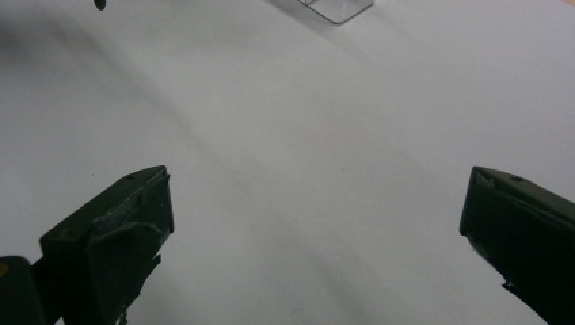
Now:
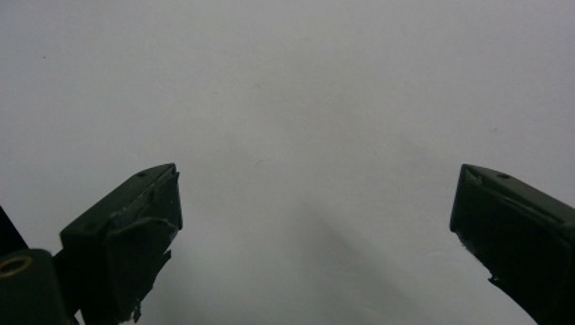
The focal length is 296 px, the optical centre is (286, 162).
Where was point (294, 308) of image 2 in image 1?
out of view
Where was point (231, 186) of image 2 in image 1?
out of view
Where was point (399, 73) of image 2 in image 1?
[436, 212]
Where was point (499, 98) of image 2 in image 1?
hidden
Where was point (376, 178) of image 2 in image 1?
out of view
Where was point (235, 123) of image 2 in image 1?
[271, 262]
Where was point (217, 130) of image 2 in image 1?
[253, 269]
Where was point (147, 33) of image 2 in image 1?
[189, 152]
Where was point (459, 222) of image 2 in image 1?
on the gripper
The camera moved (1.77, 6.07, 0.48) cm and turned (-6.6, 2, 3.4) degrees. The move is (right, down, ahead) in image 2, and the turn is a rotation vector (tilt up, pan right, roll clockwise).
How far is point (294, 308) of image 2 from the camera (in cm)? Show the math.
Same point in image 1: out of view, so can't triangulate
Depth by eye ≈ 13.3 cm
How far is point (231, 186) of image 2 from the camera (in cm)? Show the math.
Same point in image 1: out of view, so can't triangulate
Depth by eye ≈ 15.5 cm
